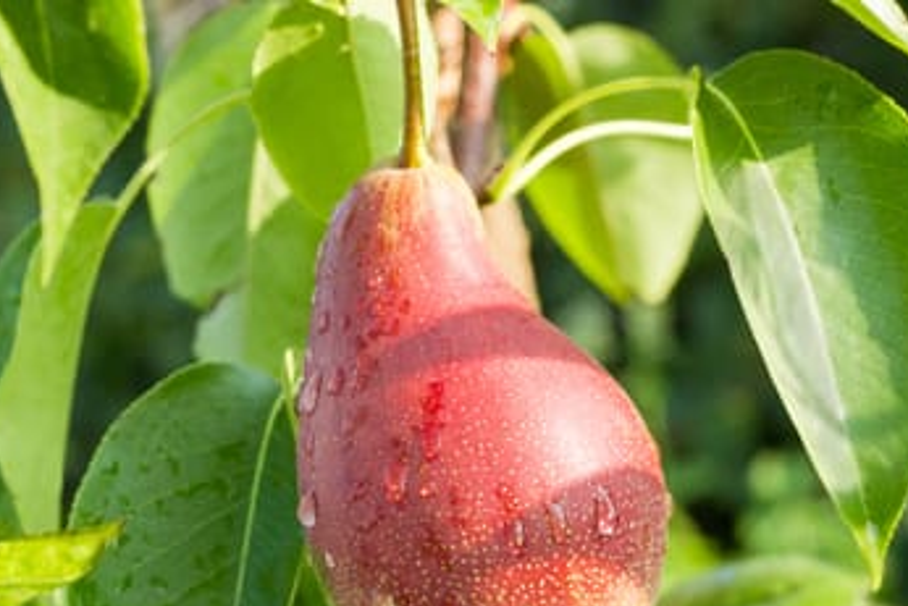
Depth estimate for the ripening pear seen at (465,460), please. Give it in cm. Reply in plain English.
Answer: The camera sees the ripening pear seen at (465,460) at a depth of 56.5 centimeters.
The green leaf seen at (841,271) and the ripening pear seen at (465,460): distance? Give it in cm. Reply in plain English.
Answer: The Euclidean distance from the green leaf seen at (841,271) to the ripening pear seen at (465,460) measures 7.8 centimeters.
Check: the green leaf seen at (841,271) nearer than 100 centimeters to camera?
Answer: Yes.
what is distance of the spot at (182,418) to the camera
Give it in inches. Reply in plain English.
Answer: The range from the camera to the spot at (182,418) is 25.4 inches.
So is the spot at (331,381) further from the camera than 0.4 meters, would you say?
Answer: Yes.
